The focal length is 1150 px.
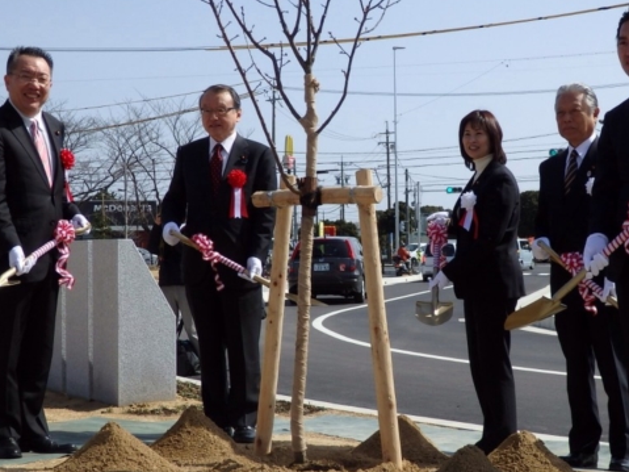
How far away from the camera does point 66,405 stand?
9342 millimetres

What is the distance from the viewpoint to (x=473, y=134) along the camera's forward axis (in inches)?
240

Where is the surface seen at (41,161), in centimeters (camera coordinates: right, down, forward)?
(-160, -44, 681)

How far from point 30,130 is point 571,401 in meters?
3.50

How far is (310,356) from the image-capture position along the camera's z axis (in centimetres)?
1548

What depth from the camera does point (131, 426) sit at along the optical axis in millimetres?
8089

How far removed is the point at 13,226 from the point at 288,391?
5.43 m

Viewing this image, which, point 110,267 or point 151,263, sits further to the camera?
point 151,263

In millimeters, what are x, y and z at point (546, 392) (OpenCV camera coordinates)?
(2369, 1593, 11597)

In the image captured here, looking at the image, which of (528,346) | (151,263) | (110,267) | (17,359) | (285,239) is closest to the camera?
(285,239)

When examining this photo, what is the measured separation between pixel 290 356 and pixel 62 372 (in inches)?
218

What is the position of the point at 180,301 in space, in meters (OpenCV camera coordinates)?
(-1.36, 0.67, 11.67)

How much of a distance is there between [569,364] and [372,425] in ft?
7.54

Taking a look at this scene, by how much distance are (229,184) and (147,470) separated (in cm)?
185

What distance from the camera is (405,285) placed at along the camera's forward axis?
4179 cm

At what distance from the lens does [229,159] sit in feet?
22.8

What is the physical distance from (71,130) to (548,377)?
31.5m

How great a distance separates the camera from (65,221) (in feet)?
22.3

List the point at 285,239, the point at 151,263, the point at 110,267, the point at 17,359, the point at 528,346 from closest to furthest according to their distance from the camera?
the point at 285,239 → the point at 17,359 → the point at 110,267 → the point at 528,346 → the point at 151,263

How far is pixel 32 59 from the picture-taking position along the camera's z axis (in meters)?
6.71

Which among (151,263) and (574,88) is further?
(151,263)

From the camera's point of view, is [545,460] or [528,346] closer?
[545,460]

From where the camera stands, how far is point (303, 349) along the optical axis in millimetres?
5717
